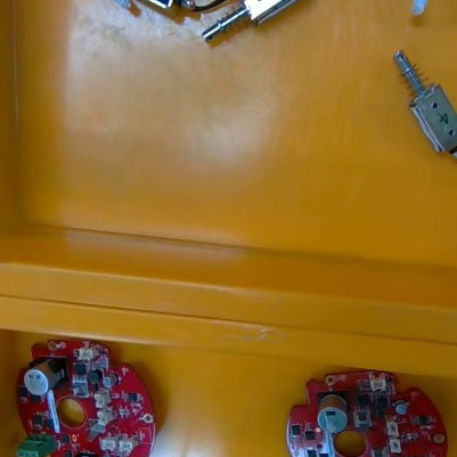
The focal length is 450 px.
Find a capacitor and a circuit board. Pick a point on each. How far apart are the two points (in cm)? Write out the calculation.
Capacitor: at (46, 375), depth: about 24.4 cm
Circuit board: at (384, 426), depth: about 25.5 cm
Offset in the image plane: about 19.1 cm
Depth offset = 25.5 - 24.4 = 1.1 cm
Total distance = sqrt(offset in the image plane^2 + depth offset^2) = sqrt(19.1^2 + 1.1^2) = 19.1 cm
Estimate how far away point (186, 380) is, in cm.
26.5
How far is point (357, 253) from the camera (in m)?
0.244
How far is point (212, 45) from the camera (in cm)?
22.2
